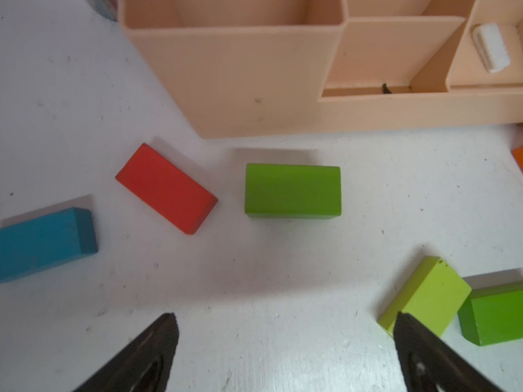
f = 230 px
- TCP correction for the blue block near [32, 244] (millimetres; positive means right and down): (-155, -2)
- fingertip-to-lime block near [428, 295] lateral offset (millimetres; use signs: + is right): +95
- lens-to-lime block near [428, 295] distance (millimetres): 150
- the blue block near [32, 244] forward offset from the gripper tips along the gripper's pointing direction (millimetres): 50
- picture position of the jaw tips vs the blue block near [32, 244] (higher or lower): lower
